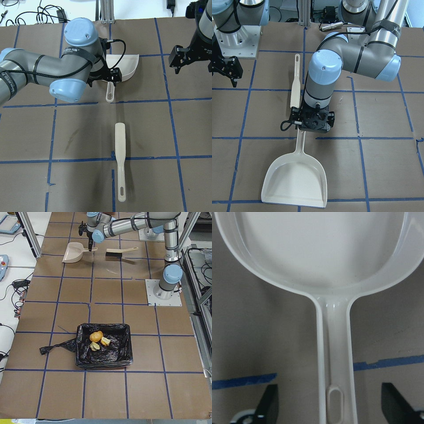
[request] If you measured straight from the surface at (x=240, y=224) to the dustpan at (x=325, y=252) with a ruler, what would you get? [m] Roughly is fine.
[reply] approx. 0.10m
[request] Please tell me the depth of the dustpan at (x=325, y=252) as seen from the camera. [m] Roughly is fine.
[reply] approx. 0.24m
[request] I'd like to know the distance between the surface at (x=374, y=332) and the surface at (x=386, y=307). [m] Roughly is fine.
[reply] approx. 0.03m
